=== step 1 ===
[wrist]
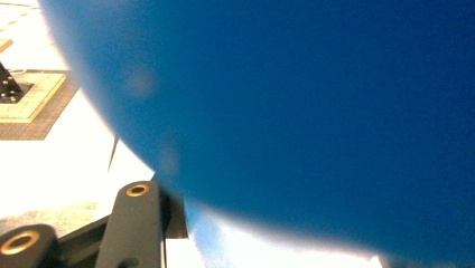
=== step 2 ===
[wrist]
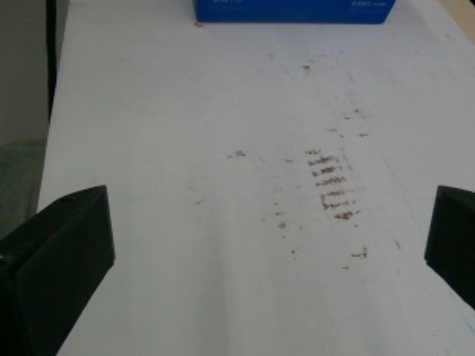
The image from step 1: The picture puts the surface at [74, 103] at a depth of 50.4 inches.
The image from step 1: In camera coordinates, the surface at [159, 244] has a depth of 2.4 inches.
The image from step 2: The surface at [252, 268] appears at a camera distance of 9.5 inches.
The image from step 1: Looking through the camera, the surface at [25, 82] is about 51.5 inches away.
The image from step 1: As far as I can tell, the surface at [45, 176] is 38.0 inches from the camera.
